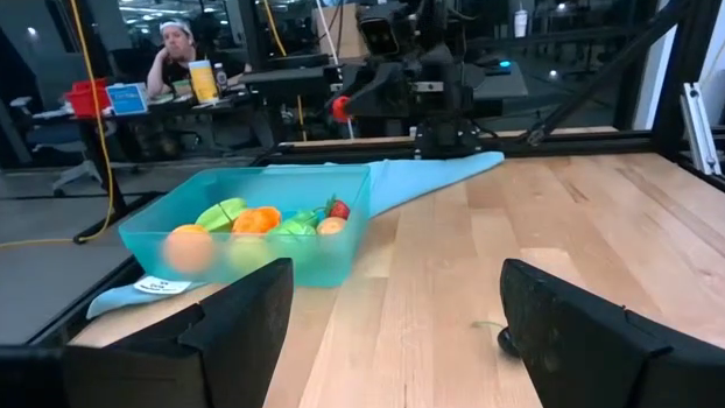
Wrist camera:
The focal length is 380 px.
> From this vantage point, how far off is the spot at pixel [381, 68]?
Its depth is about 0.420 m.
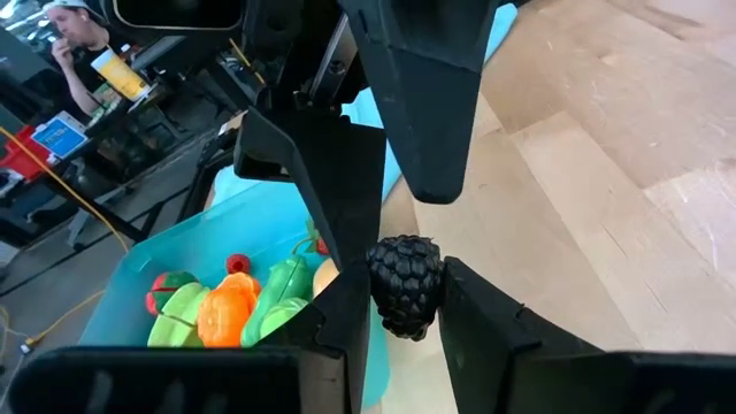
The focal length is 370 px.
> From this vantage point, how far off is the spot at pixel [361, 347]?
Its depth is about 0.079 m.
